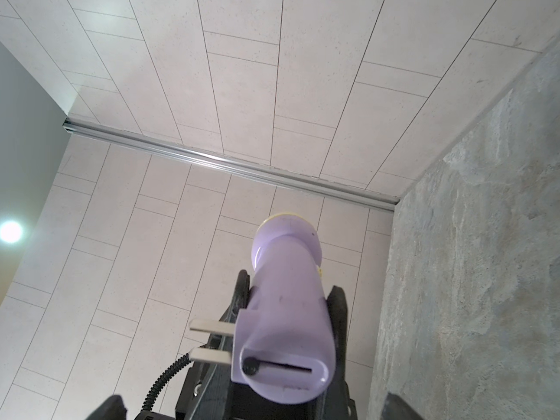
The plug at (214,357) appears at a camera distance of 0.12 m.
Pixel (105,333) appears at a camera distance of 0.66 m.
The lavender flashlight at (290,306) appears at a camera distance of 0.12 m.
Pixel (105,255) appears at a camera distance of 0.73 m.
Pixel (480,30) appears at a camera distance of 0.43 m.
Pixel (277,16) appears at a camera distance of 0.47 m.
